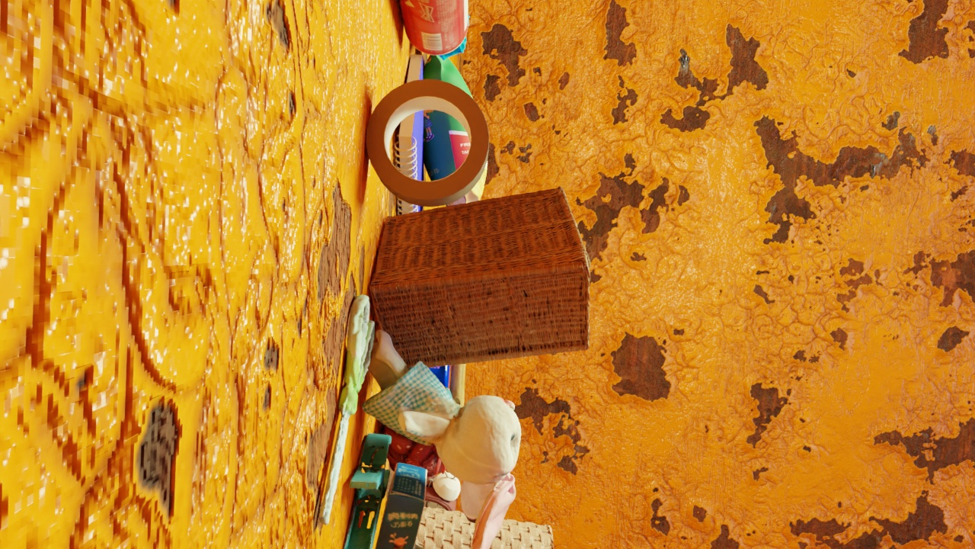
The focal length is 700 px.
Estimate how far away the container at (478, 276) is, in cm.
65.6
